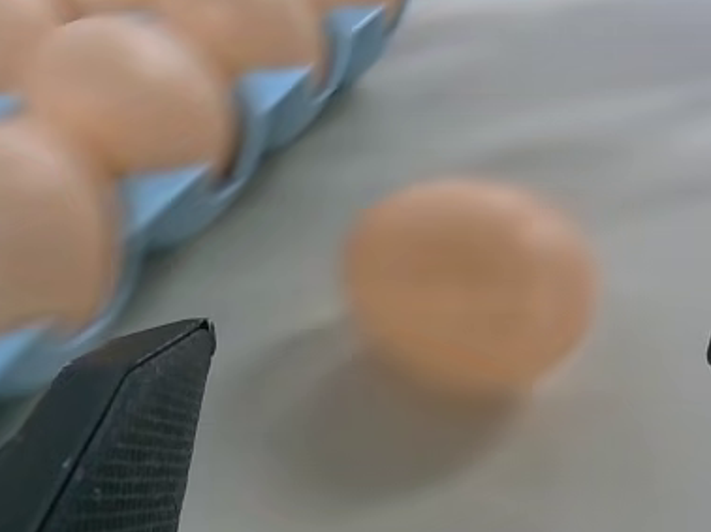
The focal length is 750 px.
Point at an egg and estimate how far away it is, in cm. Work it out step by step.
Position in the image: (467, 284)
Endpoints: (345, 288), (595, 288)
Span in pixels = 595 - 345 = 250 px
Physical span ≈ 4.9 cm
Distance = focal length · physical span / span in pixels = 750 · 4.9 / 250 = 14.7 cm
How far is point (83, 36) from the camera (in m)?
0.158
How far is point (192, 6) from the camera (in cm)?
19.1
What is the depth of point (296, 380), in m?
0.157
